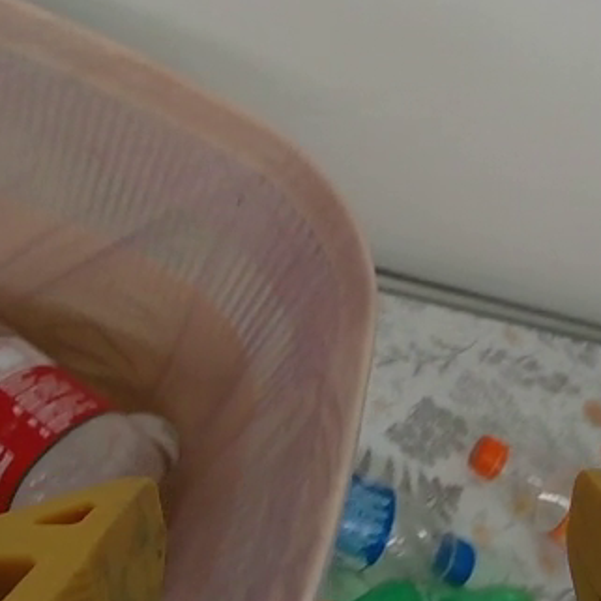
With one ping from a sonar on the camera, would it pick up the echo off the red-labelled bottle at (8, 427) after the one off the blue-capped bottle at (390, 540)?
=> no
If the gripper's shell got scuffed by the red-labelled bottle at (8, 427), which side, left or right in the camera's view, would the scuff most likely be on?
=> left
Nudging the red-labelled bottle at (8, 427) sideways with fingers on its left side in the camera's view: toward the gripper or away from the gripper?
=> toward the gripper
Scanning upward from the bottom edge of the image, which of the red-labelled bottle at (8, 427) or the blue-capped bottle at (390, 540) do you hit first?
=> the blue-capped bottle
